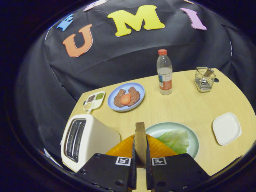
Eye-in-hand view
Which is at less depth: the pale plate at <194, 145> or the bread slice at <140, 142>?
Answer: Looks like the bread slice.
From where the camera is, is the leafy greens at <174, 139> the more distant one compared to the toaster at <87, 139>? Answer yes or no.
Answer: yes
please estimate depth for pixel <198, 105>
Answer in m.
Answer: 0.271m.
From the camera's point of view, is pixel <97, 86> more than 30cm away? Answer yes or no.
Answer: yes
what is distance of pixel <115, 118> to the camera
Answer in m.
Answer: I'd estimate 0.377m.
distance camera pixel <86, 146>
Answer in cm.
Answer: It's 12.9cm away.
